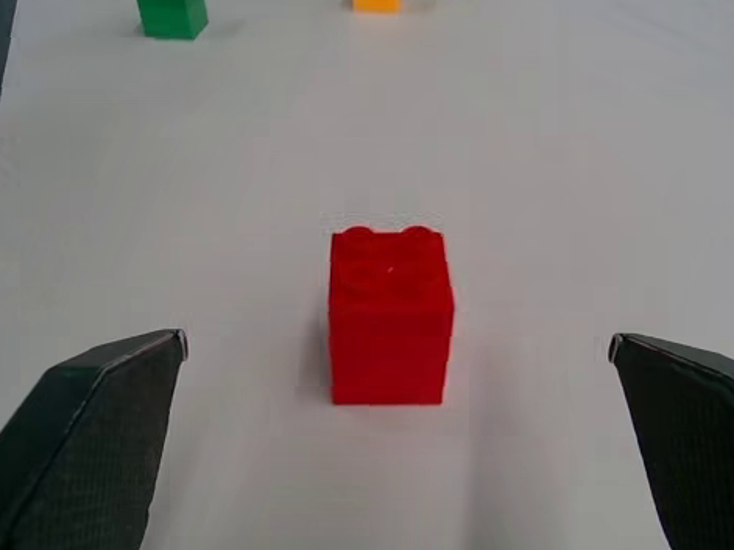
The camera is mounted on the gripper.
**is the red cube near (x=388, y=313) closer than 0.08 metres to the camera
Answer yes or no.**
no

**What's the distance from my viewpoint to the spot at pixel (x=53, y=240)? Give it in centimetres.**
22.3 centimetres

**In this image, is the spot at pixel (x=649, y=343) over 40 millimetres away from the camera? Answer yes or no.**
yes

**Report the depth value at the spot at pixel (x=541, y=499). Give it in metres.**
0.142 metres

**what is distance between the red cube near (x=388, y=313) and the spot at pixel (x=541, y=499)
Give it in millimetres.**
57 millimetres

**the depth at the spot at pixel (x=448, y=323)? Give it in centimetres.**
14.5 centimetres

